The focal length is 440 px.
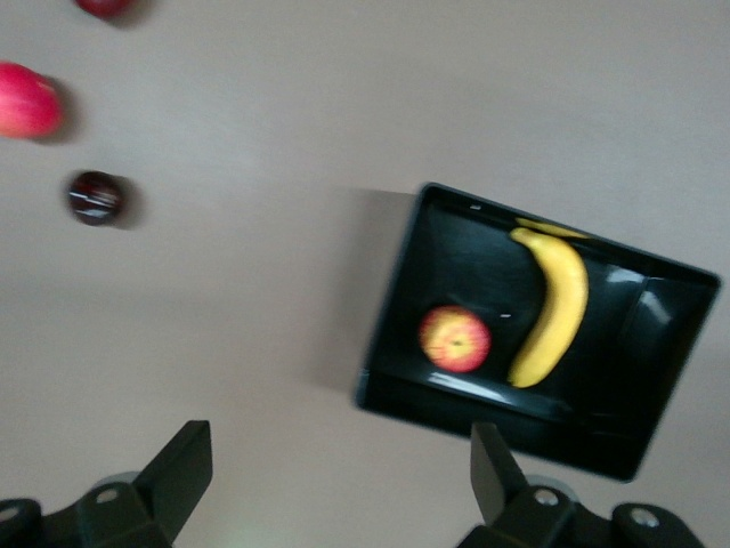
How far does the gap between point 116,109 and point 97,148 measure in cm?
5.1

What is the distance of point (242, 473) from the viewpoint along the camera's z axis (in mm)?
581

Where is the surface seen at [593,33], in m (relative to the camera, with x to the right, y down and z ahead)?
(0.251, -0.273, 0.488)

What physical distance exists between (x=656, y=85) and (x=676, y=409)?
40.2 cm

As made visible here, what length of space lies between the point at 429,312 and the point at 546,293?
14.5 cm

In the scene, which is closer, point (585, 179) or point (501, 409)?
point (585, 179)

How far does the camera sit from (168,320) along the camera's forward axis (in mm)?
543

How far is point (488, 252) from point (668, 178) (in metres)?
0.228

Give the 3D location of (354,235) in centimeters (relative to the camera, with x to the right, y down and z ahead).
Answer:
(-1.7, -5.1, 52.6)

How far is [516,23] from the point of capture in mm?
486

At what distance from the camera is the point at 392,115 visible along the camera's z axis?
50.2 centimetres

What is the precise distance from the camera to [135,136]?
50.4cm

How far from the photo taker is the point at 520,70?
19.46 inches

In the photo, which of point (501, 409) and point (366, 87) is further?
point (501, 409)

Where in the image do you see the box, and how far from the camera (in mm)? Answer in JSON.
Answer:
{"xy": [673, 343], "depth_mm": 470}

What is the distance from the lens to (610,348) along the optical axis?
1.807 ft

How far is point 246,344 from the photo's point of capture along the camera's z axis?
1.801 ft

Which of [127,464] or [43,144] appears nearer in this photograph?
[43,144]
